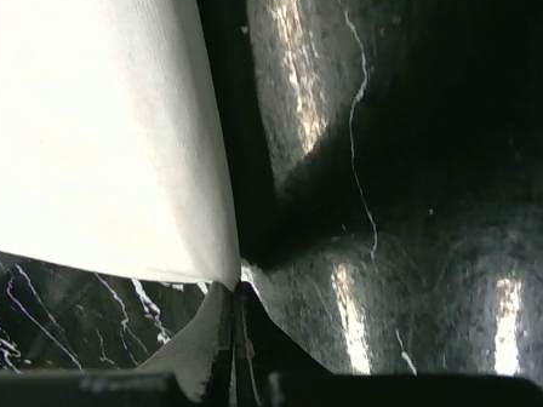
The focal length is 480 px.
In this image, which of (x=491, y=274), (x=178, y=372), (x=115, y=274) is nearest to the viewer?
(x=178, y=372)

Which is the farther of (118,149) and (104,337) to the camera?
(104,337)

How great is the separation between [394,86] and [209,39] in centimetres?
4.4

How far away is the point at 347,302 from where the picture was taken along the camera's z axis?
14.3cm

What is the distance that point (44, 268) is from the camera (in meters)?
0.209

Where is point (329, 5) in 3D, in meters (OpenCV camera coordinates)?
(0.011, -0.040, 0.098)

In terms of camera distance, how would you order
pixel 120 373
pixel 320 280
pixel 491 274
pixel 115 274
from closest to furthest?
pixel 120 373 → pixel 491 274 → pixel 320 280 → pixel 115 274

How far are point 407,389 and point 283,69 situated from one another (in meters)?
0.088

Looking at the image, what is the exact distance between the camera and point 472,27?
91 millimetres

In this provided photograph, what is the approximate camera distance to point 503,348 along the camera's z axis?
0.130 metres

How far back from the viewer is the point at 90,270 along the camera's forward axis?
0.634 ft

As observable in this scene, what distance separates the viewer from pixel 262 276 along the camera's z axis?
15.2 cm

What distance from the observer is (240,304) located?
0.119m

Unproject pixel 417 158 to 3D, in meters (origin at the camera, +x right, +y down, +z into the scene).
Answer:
(0.033, -0.010, 0.109)

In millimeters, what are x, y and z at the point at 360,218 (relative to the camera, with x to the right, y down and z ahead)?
(23, 4, 125)

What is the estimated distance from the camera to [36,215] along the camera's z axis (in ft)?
0.564

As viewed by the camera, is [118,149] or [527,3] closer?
[527,3]

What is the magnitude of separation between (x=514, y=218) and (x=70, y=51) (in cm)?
11.3

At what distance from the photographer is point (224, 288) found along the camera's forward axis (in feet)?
0.441

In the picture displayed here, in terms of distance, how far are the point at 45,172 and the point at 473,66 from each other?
0.422 ft

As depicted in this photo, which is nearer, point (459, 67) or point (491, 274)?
point (459, 67)

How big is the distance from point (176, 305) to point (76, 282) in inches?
2.12

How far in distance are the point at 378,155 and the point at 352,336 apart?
6.6 centimetres
